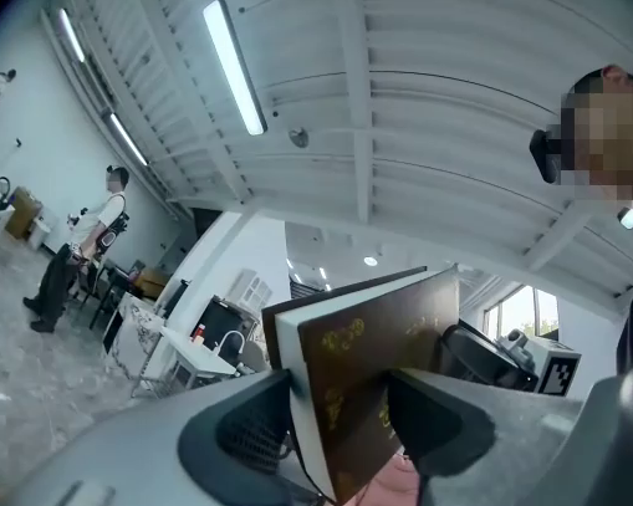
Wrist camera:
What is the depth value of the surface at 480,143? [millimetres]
Close to 987 mm.
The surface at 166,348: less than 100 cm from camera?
no
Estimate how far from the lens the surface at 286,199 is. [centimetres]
Roughly 253.9 cm from the viewpoint.
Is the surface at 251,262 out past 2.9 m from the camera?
yes
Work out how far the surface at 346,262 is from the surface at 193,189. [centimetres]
Best guess: 533.2 cm.
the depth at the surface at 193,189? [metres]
Approximately 3.461 m.
